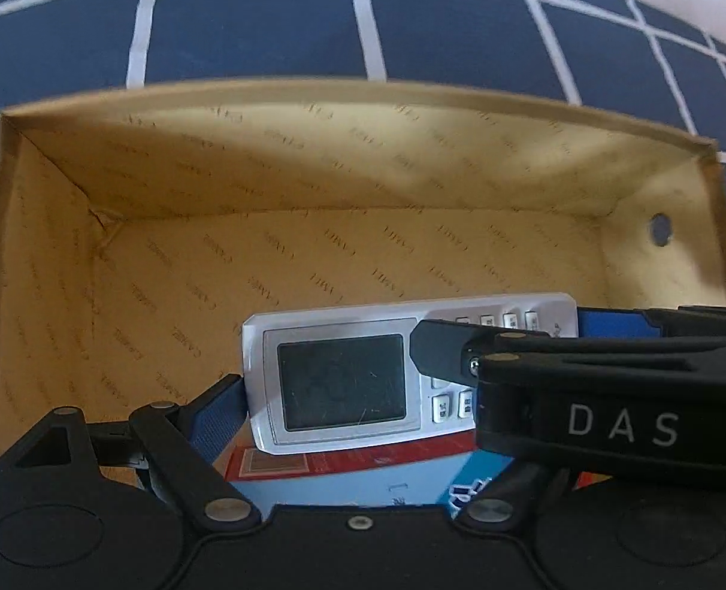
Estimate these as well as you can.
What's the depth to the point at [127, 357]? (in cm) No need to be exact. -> 20
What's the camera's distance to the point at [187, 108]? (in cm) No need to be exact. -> 13
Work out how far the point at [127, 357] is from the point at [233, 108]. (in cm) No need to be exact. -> 14
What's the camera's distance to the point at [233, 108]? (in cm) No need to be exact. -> 13
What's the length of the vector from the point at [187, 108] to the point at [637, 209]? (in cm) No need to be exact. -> 25
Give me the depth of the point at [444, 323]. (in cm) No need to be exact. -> 13
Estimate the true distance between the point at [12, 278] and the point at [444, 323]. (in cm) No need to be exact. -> 14
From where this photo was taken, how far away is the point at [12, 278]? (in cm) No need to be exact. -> 12
